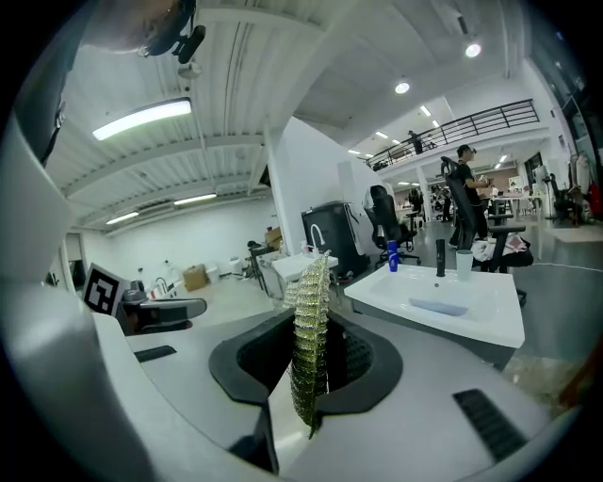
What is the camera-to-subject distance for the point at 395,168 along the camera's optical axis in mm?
5016

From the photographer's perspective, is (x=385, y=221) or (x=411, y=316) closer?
(x=411, y=316)

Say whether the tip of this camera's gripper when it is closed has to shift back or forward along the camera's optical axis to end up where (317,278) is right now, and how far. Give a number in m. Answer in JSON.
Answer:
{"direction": "back", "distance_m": 0.024}

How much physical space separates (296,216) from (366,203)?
970 mm

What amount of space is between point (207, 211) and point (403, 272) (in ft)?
17.019

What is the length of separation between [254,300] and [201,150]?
274.9cm

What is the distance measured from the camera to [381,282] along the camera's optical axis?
26.92 inches

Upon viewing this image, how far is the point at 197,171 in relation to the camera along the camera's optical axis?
8.359 ft

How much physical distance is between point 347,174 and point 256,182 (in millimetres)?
2506

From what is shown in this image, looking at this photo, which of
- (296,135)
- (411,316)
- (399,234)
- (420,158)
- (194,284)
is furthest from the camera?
(420,158)

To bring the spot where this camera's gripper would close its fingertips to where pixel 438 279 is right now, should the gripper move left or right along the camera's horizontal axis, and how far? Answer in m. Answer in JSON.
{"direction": "right", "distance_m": 0.624}

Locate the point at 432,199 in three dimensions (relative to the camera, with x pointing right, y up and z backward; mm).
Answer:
(4693, 1554, -4278)

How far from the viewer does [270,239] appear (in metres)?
3.048

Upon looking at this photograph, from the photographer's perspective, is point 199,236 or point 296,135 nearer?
point 296,135

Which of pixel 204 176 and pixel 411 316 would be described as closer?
pixel 411 316

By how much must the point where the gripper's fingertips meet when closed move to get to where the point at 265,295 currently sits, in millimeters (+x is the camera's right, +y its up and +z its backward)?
(-843, -1020, -2493)

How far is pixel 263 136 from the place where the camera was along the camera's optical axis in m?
2.110

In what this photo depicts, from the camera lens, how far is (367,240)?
2.237 metres

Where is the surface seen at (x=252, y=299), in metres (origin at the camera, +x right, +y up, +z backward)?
(-1.093, -1.151, -2.510)

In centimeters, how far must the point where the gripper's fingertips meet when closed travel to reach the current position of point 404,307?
52.3

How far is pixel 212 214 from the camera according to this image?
13.449 ft

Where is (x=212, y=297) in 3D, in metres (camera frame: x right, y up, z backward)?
(-2.276, -1.370, -2.847)

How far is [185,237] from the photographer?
12.091ft

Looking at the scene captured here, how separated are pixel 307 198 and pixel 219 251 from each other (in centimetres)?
362.0

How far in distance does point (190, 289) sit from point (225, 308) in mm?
2390

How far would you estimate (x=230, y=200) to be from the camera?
13.705 ft

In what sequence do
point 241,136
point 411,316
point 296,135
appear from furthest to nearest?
point 296,135 > point 241,136 > point 411,316
